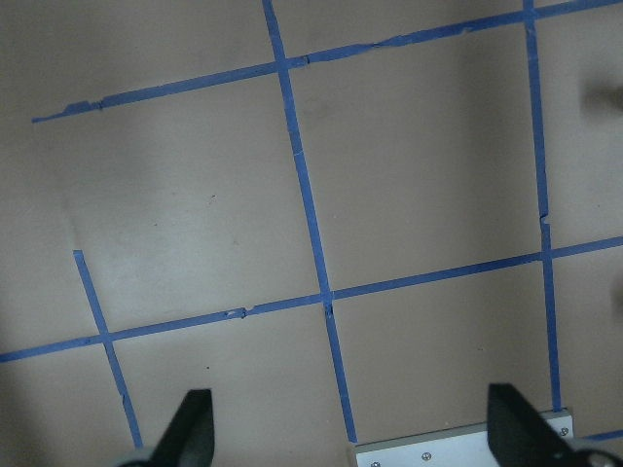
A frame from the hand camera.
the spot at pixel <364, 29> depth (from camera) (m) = 0.426
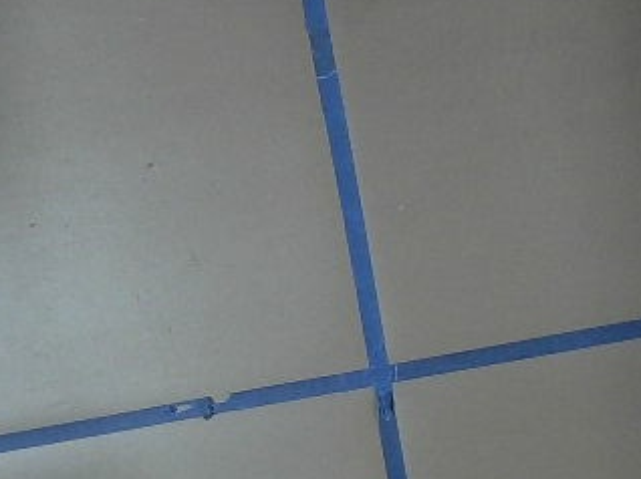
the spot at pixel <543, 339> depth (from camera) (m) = 0.484
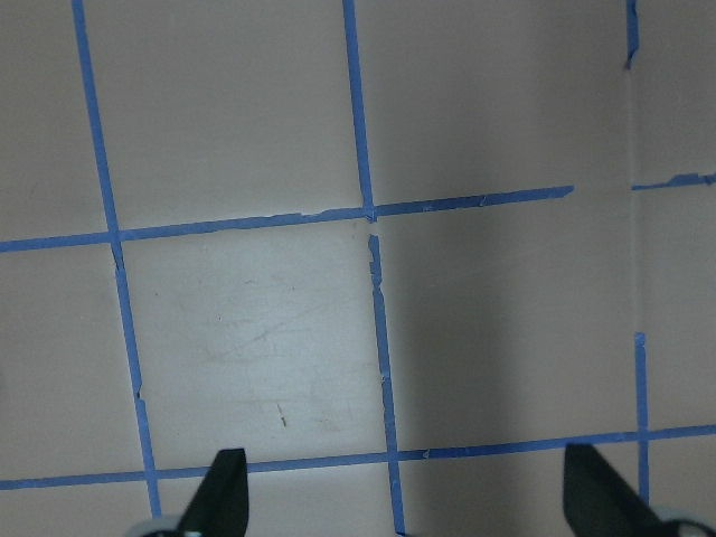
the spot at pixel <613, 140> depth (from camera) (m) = 0.461
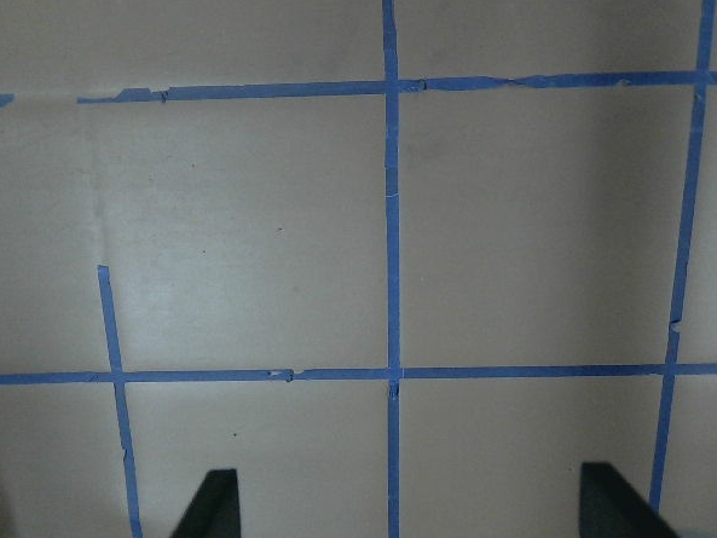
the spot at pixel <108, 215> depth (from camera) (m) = 0.470
